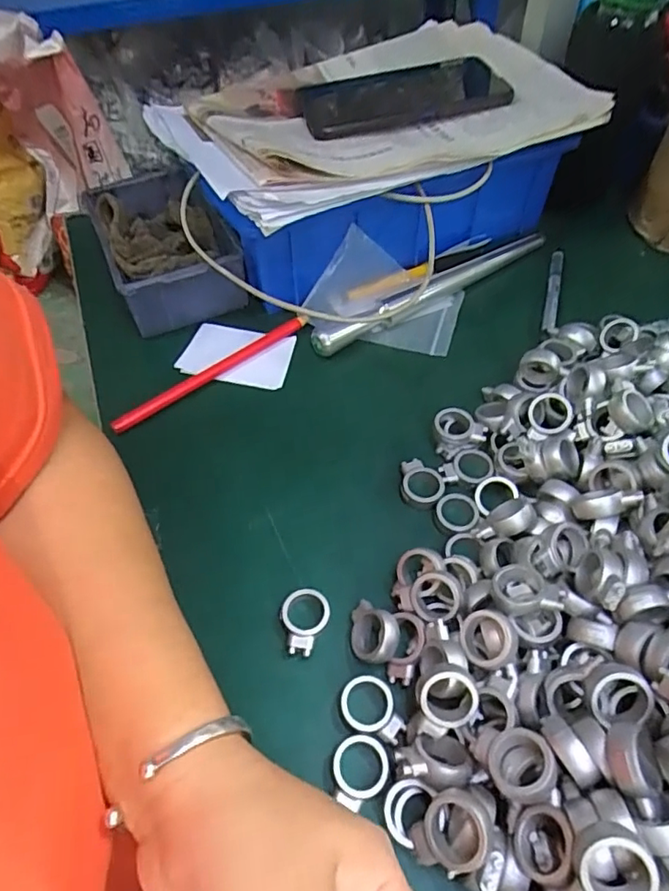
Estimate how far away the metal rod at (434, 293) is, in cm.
44.4
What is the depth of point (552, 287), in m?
0.452
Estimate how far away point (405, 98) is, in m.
0.432
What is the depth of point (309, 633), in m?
0.296
